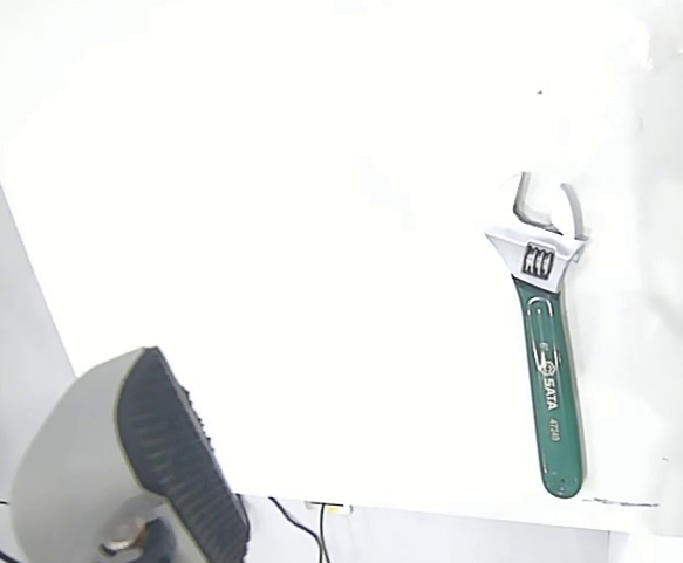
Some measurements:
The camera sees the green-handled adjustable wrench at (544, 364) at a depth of 239 millimeters.
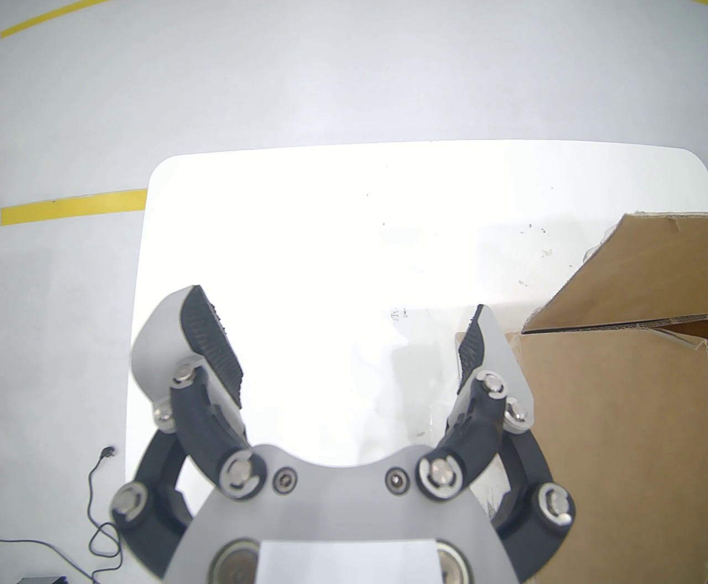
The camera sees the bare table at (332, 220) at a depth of 421 millimeters.
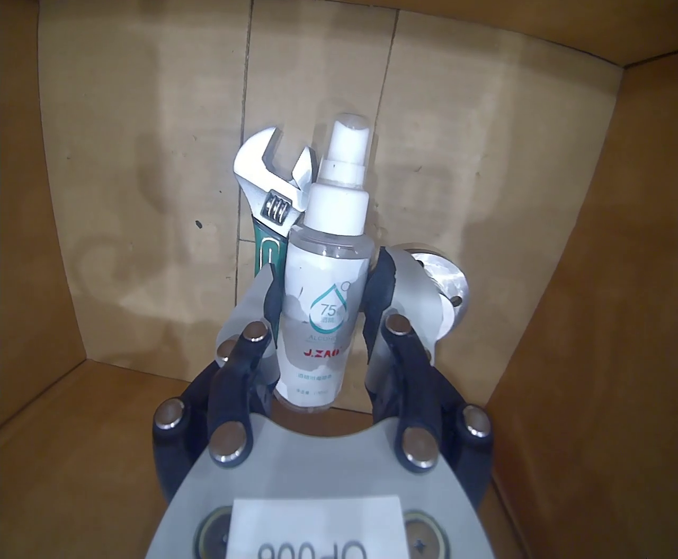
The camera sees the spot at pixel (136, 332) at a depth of 162 millimeters.
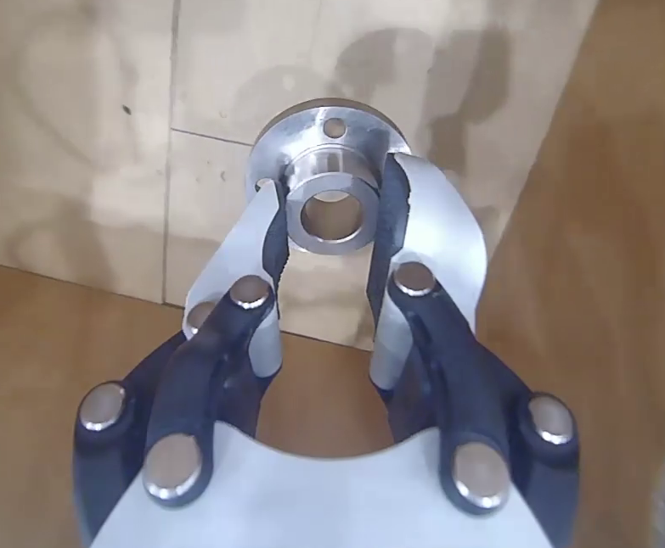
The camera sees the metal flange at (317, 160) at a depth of 125 millimeters.
